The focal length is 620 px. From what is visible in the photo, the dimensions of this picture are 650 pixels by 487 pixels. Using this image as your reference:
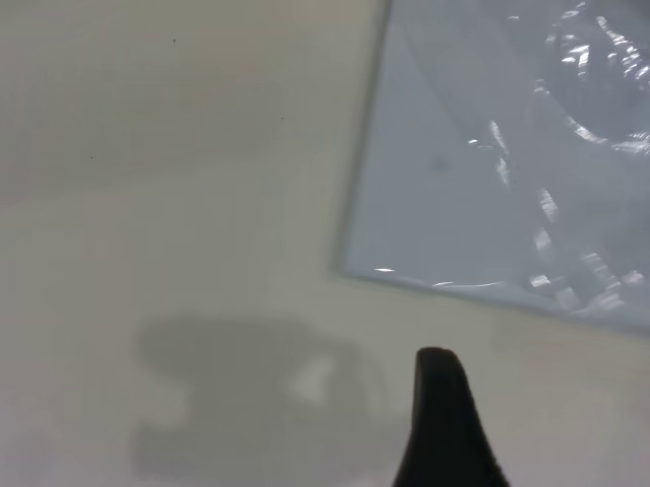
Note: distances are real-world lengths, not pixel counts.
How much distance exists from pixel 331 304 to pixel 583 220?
0.562ft

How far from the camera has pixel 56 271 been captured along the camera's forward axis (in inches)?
14.18

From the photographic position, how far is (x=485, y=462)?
0.282 ft

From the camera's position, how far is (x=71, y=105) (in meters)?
0.379

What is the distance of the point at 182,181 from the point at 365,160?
0.374 feet

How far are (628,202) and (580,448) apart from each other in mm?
159

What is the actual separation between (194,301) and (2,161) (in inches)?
5.47

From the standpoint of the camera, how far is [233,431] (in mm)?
356

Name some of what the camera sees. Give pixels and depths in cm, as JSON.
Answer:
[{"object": "bag", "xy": [350, 269], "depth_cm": 38.1}]

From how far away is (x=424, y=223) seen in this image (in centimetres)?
39.1

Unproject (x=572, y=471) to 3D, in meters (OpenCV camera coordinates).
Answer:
(0.143, 0.131, 0.374)

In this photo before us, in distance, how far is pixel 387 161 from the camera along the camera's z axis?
0.396 m

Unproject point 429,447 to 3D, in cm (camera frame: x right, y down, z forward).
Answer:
(1.4, 2.8, 8.9)

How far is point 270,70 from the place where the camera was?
398 mm

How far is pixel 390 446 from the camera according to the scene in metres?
0.365
